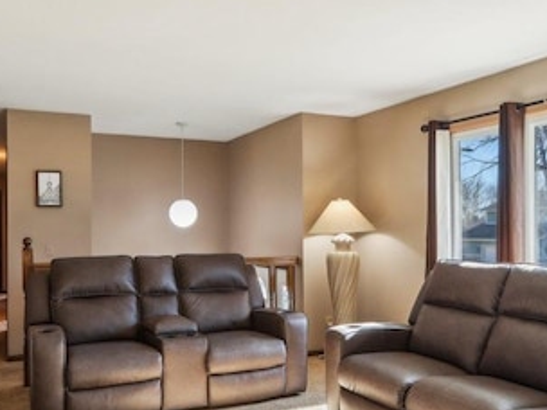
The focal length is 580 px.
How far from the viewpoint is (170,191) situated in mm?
7531

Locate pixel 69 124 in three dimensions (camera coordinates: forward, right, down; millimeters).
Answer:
(5914, -2067, -805)

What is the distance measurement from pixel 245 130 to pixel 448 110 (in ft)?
9.04

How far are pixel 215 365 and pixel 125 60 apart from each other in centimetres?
224

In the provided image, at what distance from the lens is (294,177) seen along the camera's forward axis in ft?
19.7

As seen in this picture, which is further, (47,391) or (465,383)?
(47,391)

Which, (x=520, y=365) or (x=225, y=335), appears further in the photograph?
(x=225, y=335)

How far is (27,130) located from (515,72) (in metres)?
4.44

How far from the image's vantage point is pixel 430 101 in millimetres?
5120

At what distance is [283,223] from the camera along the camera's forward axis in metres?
6.25

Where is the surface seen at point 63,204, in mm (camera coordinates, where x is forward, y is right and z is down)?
(5833, -2100, -3)

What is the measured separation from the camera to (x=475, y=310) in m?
3.48

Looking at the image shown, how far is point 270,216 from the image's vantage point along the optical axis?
6.55m

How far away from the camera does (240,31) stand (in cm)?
353

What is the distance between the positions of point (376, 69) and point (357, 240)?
6.87ft

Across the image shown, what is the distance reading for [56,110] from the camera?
228 inches

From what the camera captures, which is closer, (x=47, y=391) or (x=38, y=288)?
(x=47, y=391)

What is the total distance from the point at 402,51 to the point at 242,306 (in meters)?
2.28

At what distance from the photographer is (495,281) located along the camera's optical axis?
3.46 m

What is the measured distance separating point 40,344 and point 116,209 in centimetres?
380

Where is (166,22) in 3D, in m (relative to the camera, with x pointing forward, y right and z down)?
(3.36, -0.61, -1.04)

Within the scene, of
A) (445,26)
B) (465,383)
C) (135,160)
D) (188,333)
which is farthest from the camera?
(135,160)

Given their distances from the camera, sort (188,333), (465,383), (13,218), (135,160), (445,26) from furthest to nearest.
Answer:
(135,160) → (13,218) → (188,333) → (445,26) → (465,383)
